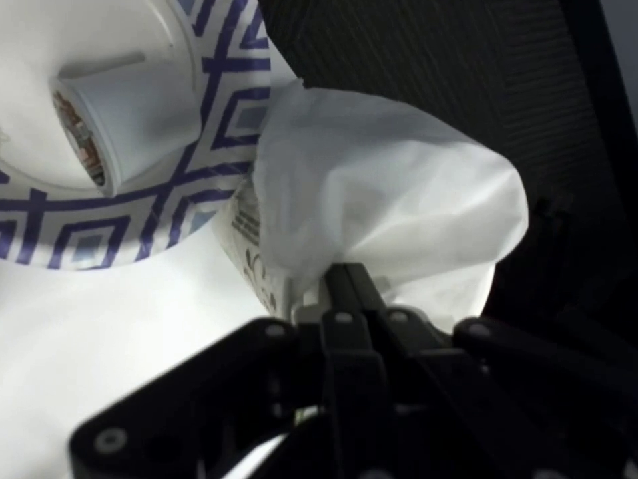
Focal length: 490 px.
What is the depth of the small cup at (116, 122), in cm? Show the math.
Actual size ≈ 5.1 cm
Edges: (71, 143), (192, 88)
Size in pixels = √((192 - 71)² + (143 - 88)²) = 133 px
Depth = focal length · actual size / size in pixels = 490 · 5.1 / 133 = 18.8 cm
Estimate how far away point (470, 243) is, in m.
0.167
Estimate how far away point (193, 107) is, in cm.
19.6
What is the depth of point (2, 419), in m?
0.238
